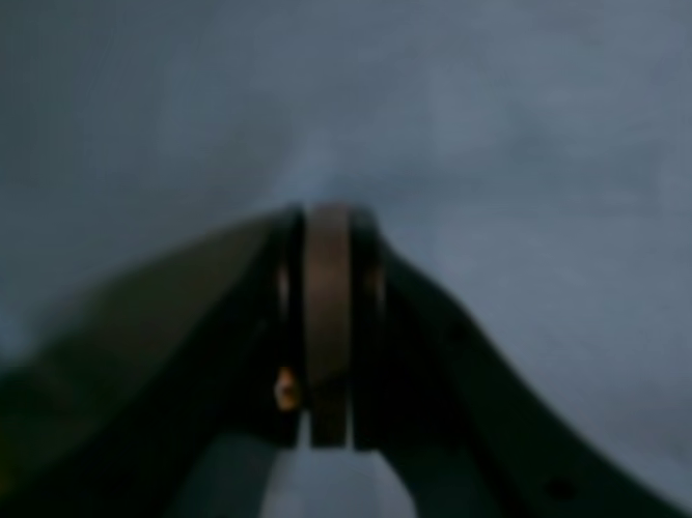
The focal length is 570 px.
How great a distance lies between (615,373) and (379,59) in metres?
0.083

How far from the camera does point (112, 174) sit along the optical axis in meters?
0.108

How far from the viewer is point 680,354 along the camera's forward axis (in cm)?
12.6

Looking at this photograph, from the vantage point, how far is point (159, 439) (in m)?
0.062

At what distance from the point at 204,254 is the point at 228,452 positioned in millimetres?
50

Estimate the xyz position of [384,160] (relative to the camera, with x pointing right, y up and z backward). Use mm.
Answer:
(8, 20, -115)

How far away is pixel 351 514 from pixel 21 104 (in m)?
0.103

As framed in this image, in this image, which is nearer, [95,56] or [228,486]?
[228,486]

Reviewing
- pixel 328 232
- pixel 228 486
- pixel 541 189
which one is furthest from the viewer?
pixel 541 189

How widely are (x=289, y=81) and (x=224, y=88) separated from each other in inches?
0.50

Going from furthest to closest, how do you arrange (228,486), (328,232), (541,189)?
(541,189) > (328,232) > (228,486)

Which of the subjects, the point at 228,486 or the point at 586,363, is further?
the point at 586,363

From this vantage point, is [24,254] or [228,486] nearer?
[228,486]

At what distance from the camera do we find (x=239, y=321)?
0.271ft

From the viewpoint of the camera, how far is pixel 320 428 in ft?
0.313

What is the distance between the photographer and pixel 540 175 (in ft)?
0.393

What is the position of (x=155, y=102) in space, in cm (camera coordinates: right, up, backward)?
(-3.6, 3.0, -10.9)

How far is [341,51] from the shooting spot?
0.114m

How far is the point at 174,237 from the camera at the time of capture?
4.34 inches

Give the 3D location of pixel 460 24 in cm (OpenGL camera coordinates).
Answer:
(2.3, 4.7, -11.7)

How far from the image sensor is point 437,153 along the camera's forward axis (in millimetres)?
117
